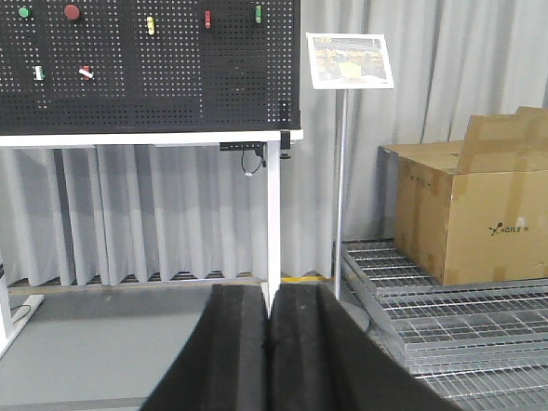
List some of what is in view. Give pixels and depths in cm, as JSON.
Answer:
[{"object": "pegboard", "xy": [159, 81], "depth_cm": 136.9}]

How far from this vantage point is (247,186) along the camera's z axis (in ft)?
7.297

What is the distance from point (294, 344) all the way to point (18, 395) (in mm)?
1797

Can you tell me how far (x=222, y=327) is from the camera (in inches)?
3.66

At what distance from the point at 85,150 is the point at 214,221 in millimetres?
679

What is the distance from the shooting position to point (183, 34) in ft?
4.392

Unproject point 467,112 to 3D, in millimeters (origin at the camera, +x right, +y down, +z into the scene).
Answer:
(988, -474, 2369)

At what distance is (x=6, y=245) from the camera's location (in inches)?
86.96

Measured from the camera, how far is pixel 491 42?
7.431 ft

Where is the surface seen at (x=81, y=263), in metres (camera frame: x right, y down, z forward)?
(-0.925, 0.280, 2.225)

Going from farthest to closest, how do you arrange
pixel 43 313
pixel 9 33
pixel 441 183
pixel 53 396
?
1. pixel 43 313
2. pixel 441 183
3. pixel 53 396
4. pixel 9 33

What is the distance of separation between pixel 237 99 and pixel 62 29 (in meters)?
0.526

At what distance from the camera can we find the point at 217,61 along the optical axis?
1371 millimetres

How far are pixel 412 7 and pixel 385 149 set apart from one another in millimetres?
672

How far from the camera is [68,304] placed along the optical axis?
2.144 metres

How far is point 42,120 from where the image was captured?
4.470ft

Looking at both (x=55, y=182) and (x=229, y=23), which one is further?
(x=55, y=182)

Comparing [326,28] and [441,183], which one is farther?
[326,28]
